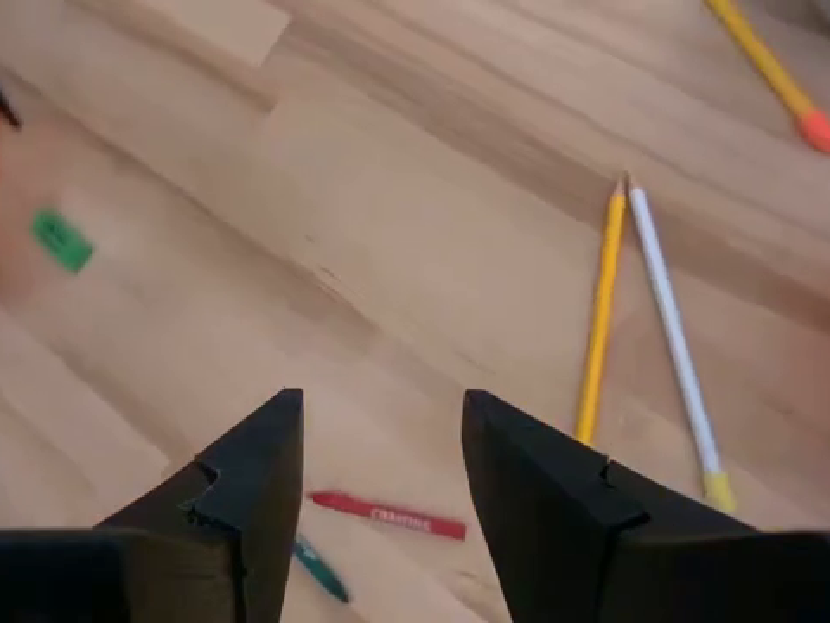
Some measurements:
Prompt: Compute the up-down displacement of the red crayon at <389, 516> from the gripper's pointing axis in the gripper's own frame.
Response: Move 15.4 centimetres down.

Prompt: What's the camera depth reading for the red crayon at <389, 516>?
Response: The camera is 30.4 centimetres from the red crayon at <389, 516>.

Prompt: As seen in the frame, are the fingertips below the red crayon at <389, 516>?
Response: No.

